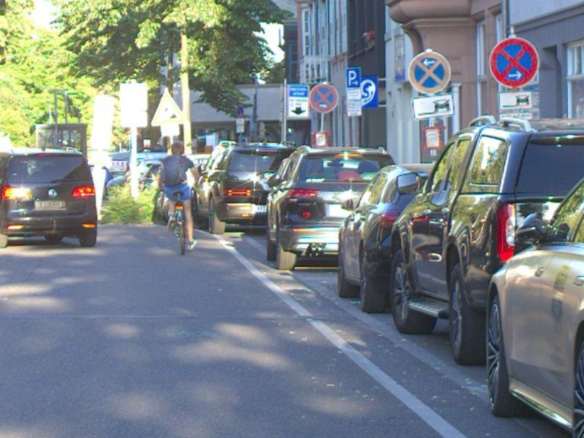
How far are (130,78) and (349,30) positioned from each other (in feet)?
42.7

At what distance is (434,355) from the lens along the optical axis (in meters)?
18.4

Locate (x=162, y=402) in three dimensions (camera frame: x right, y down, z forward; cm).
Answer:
(-77, 108, 1450)

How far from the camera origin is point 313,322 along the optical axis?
21819mm

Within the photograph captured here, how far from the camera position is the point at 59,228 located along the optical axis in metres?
39.7

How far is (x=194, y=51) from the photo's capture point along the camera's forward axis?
219 feet

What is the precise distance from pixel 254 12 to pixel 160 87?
2.80 metres

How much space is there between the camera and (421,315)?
20.7 meters

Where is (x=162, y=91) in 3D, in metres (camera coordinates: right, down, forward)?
(-2.99, -2.94, 56.35)

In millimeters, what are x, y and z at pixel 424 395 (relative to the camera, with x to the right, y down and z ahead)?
(823, 1090, 15212)

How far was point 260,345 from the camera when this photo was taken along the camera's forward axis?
19.1 m

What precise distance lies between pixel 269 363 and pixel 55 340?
264 centimetres

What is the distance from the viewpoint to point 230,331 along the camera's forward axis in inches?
803

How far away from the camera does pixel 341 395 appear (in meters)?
15.1

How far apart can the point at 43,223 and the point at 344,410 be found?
2579cm

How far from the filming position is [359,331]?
20.8 meters
